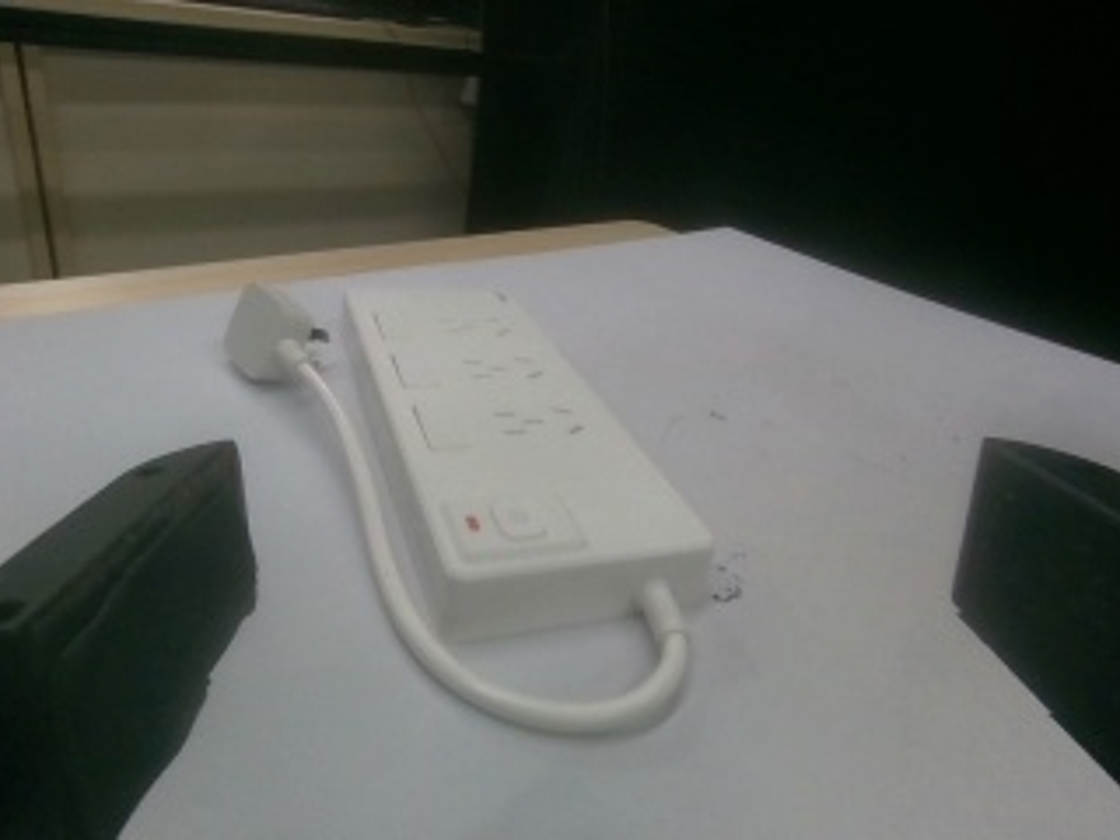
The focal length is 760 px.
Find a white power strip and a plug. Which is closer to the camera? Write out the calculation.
White power strip: pixel (547, 516), depth ~ 23.1 cm
Plug: pixel (274, 323), depth ~ 31.6 cm
Comparison: 23.1 < 31.6
Answer: white power strip
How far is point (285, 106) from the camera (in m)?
1.524
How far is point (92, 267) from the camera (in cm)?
142.2
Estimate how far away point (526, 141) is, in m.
1.331
